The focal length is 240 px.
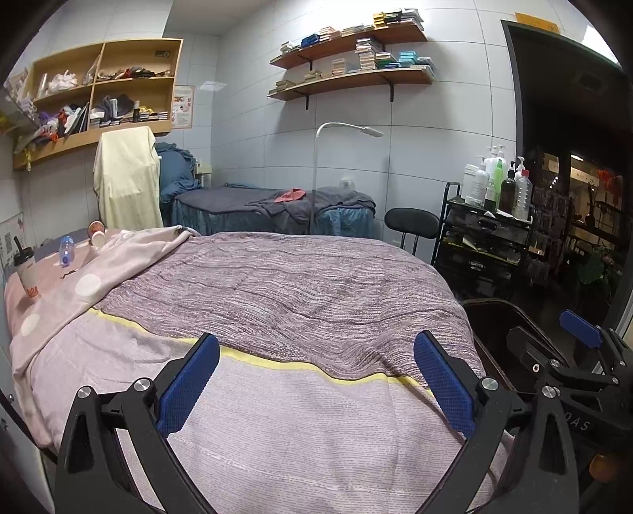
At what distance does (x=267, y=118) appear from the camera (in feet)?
6.06

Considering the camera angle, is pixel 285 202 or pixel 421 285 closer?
pixel 421 285

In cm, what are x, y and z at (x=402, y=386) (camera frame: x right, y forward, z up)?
(7.8, 19.5, -11.2)

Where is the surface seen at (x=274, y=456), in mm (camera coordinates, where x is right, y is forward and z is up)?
(-31, 132, -136)

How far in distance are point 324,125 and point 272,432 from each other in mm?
1009

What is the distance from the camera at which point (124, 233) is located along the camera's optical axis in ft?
2.23

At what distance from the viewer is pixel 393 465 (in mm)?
116

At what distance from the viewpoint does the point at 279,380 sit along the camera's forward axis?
21.1 cm

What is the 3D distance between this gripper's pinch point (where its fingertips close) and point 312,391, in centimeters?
9.8

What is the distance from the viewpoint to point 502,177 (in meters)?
0.67

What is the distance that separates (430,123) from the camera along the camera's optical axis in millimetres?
1057

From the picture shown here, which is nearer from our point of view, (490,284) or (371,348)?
(371,348)

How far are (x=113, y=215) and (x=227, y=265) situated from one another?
1.24m

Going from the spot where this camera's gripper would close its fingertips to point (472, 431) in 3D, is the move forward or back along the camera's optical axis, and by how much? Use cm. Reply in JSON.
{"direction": "back", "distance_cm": 8.2}

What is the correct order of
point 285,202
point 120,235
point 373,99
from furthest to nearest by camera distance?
point 373,99 → point 285,202 → point 120,235

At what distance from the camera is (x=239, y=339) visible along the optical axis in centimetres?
27.0

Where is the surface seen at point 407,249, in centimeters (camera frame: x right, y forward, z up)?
(47.2, 122.6, 8.5)

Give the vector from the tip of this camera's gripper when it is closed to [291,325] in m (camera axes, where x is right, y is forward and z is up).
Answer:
(-0.039, 0.223, -0.055)

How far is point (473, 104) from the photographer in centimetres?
85.6

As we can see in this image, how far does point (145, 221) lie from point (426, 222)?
162.5cm

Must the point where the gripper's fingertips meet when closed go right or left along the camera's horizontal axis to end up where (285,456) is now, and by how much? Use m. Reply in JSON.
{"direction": "left", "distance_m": 0.023}

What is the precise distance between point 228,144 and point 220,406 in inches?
109.18

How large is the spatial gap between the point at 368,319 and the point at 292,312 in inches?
4.69

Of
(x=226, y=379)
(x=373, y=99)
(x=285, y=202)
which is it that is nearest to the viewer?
(x=226, y=379)

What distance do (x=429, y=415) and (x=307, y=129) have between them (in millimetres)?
1850

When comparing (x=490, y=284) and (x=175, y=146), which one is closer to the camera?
(x=490, y=284)

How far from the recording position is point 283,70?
1.57 m
